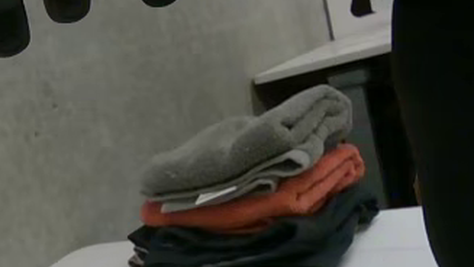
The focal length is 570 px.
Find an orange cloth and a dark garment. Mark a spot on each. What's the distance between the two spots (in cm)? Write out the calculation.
Orange cloth: pixel (305, 193), depth ≈ 57.1 cm
Dark garment: pixel (300, 248), depth ≈ 57.1 cm
Offset across the image ≈ 5.5 cm
Depth offset = 57.1 - 57.1 = 0.0 cm
Total distance = √(offset across the image² + depth offset²) = √(5.5² + 0.0²) = 5.5 cm
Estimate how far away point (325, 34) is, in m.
2.62
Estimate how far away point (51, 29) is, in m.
1.00
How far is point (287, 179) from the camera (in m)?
0.58
